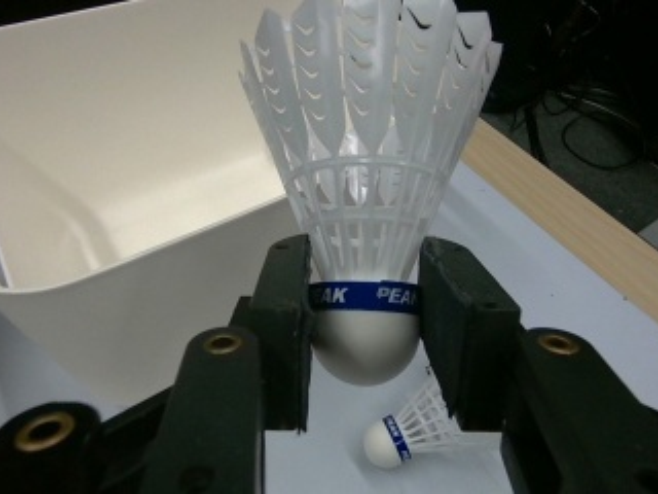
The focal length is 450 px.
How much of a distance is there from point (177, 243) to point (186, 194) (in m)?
0.223

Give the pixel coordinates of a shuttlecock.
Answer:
(367, 194)

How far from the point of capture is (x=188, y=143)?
1.172 feet

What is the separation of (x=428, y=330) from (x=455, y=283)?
14 millimetres

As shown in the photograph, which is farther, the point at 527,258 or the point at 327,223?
the point at 527,258

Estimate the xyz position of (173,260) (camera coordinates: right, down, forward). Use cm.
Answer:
(-5.8, 0.5, 16.8)

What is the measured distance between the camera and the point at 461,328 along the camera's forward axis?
7.2 cm

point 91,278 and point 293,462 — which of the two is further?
point 293,462

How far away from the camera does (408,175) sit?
8.4 cm

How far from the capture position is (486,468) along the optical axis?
0.861ft

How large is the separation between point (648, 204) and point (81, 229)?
5.235ft

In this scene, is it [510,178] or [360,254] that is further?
[510,178]

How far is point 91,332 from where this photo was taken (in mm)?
176

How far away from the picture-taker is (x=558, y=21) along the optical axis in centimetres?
152.2

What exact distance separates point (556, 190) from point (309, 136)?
43.1cm

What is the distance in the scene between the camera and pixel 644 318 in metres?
0.337

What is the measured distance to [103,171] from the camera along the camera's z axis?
329 millimetres

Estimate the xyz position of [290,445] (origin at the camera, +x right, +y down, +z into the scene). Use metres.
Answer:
(-0.022, 0.116, 0.261)
